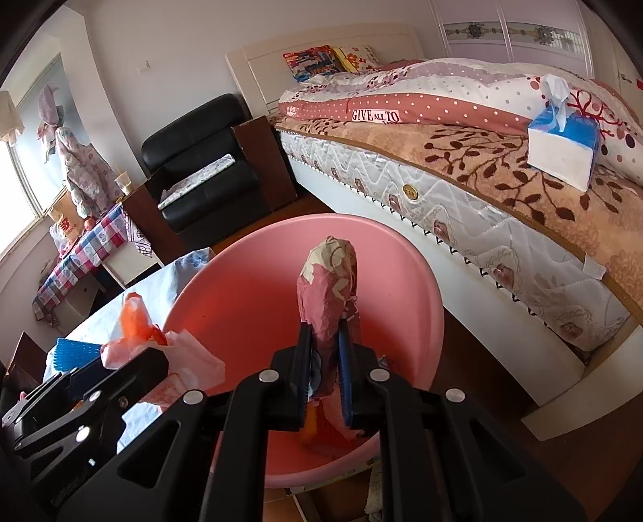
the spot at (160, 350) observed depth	10.6 cm
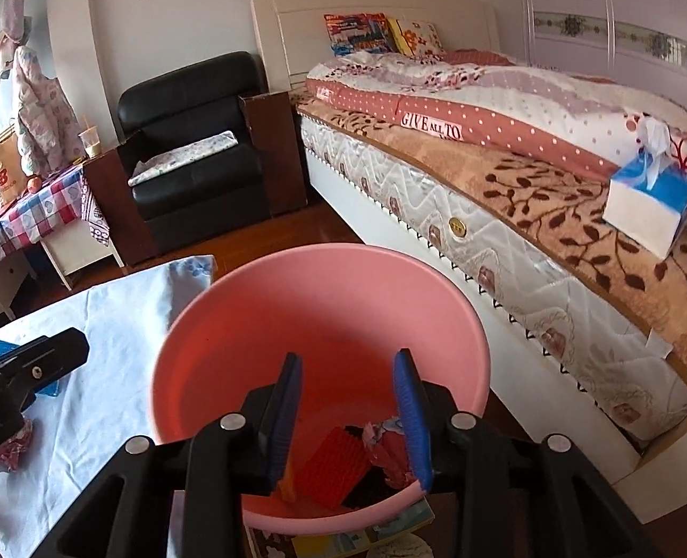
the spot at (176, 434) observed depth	17.4 cm
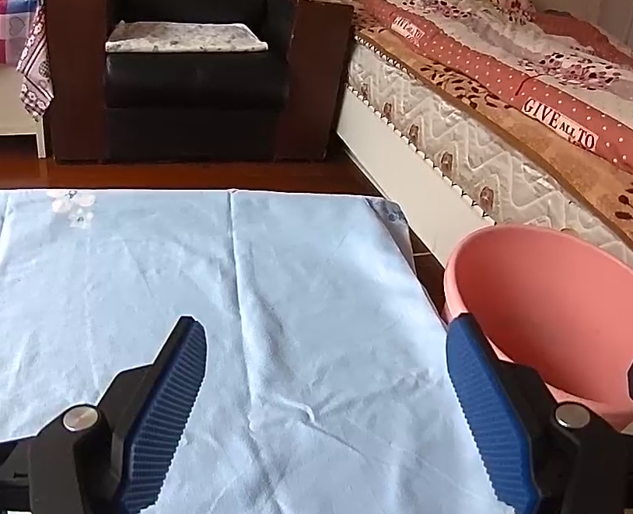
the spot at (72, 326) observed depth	30.6 cm
